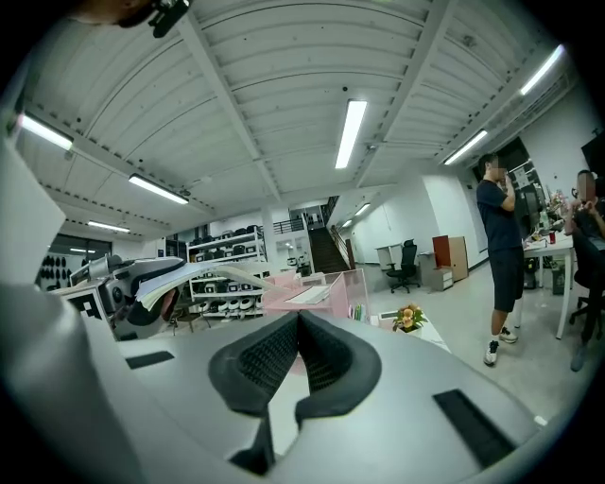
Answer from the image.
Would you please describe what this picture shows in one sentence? A fisheye view from a gripper shows a bright indoor workspace with shelves of equipment, a staircase, an office chair, and two people near a table on the right.
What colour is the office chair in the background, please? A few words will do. Black
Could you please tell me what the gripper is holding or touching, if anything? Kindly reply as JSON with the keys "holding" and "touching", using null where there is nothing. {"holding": null, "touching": null}
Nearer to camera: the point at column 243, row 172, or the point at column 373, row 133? the point at column 373, row 133
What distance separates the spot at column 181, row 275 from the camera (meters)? 0.14m
